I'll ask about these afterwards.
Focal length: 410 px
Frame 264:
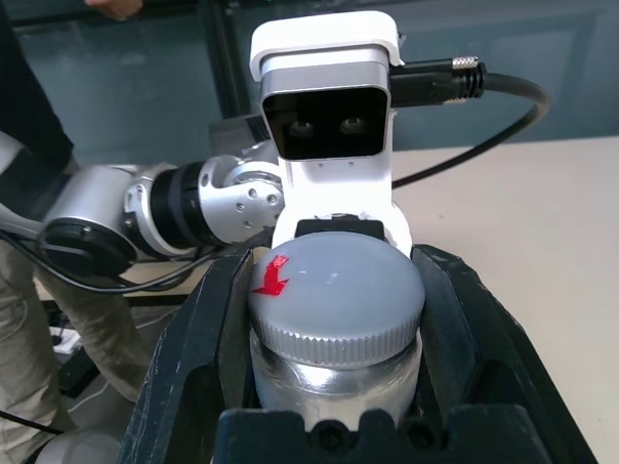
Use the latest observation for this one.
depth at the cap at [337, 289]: 11.4 centimeters
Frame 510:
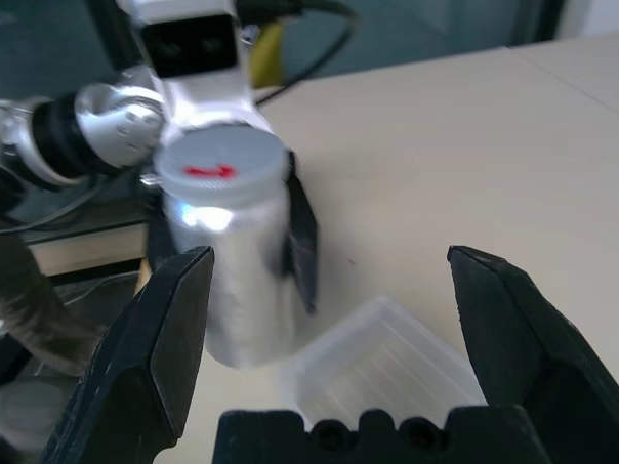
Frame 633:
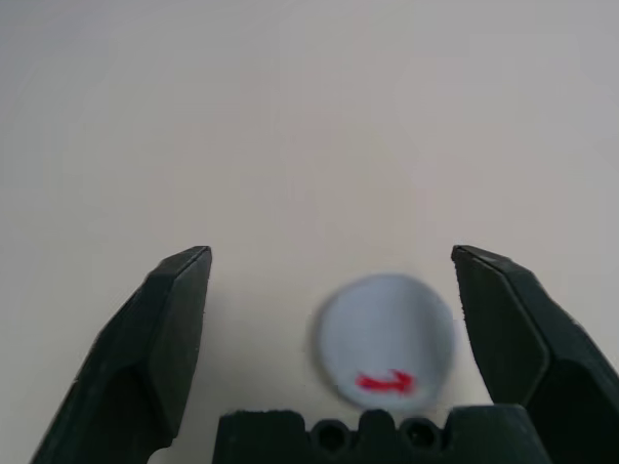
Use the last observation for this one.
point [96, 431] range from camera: 6.2 centimeters
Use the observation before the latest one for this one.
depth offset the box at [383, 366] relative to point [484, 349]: 18.6 centimeters
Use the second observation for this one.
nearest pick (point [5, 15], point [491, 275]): Point [491, 275]
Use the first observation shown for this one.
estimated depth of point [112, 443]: 43.3 centimeters
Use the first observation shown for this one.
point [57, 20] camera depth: 96.0 centimeters
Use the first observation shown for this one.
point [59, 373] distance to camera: 94.1 centimeters
